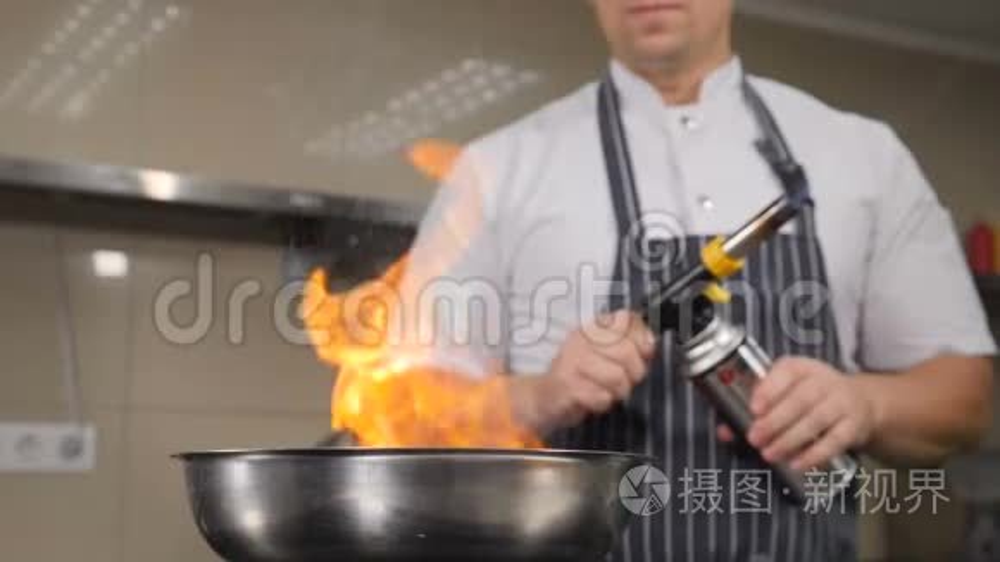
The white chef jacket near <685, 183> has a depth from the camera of 179.0 cm.
